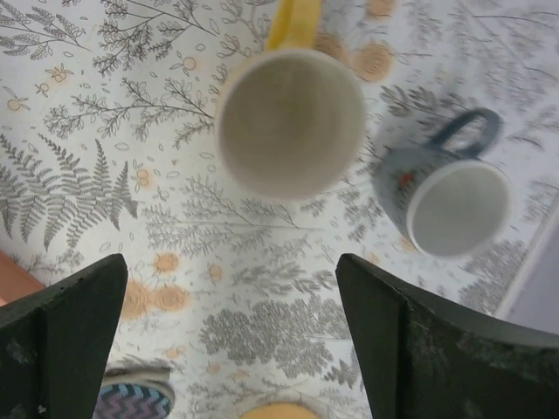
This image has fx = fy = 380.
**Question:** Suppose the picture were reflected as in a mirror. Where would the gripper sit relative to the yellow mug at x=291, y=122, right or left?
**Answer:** right

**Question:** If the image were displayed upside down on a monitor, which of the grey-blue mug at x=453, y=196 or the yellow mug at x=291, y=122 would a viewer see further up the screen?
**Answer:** the grey-blue mug

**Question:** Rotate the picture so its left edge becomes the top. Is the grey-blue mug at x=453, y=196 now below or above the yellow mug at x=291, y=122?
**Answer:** below

